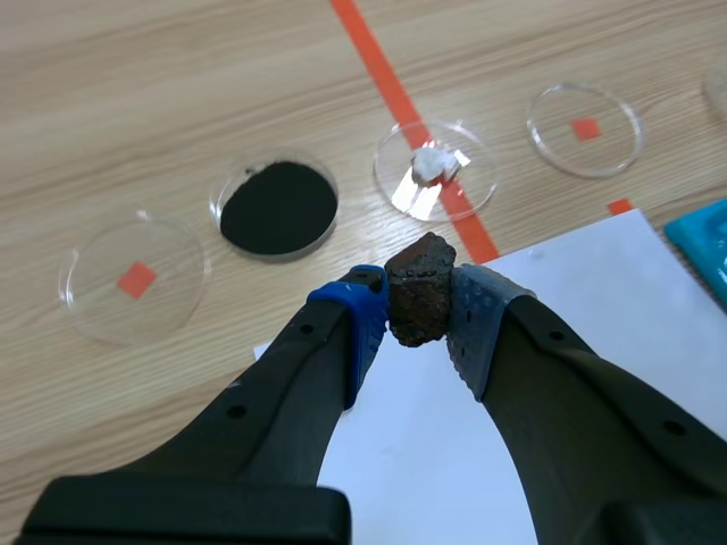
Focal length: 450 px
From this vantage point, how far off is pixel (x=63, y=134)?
about 33.2 centimetres
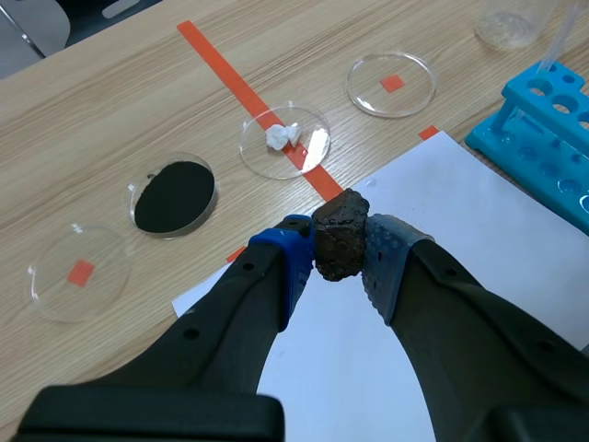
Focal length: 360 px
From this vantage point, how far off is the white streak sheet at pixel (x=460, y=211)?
about 30.8 centimetres
